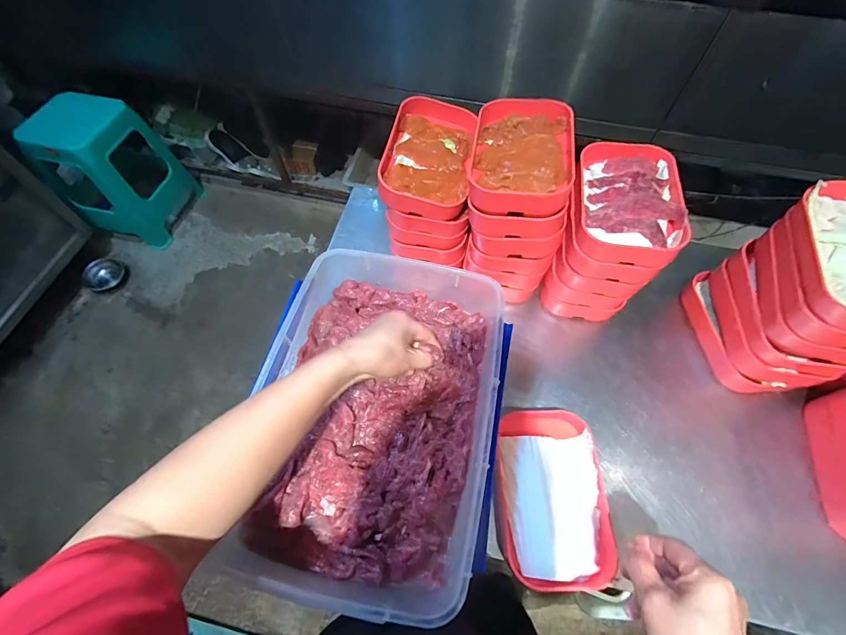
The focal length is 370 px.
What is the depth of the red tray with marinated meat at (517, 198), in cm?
48.2
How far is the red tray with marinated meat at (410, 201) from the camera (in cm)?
53.4
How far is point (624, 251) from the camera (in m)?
0.474
